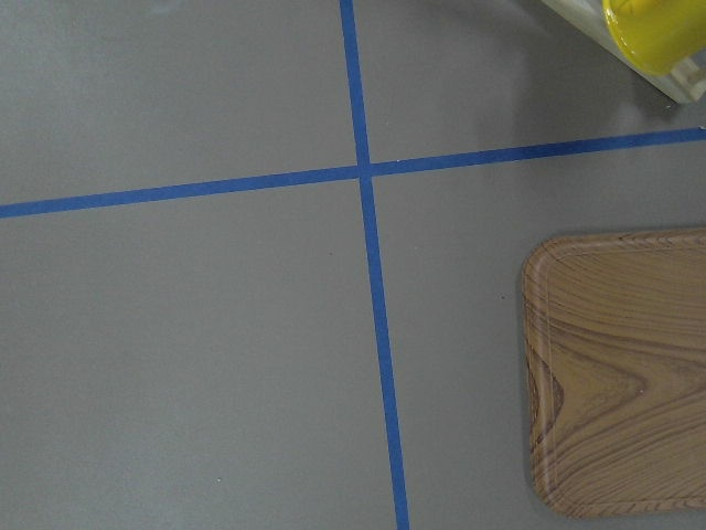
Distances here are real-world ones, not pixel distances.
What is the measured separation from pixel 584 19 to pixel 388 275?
23.6 centimetres

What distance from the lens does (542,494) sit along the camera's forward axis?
406 mm

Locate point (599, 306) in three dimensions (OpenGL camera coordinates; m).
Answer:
(0.191, -0.030, -0.397)

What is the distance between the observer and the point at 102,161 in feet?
1.359

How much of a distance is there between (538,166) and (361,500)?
30.5cm

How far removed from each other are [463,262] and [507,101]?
0.432ft

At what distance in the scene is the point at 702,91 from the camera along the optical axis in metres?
0.385

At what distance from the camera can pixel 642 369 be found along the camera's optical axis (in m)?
0.397

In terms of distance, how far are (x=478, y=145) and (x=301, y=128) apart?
0.141 meters

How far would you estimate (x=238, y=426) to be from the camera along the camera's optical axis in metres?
0.419

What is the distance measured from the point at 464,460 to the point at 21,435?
36.7 centimetres

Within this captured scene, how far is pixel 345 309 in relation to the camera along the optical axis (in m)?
0.414

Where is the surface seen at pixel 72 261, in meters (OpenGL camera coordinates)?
(-0.229, 0.005, -0.418)

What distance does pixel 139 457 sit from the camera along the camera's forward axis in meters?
0.422

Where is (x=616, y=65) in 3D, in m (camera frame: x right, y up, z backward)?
(0.207, 0.158, -0.402)

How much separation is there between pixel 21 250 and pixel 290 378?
244 mm

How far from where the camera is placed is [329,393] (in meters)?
0.416

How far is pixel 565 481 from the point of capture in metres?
0.403
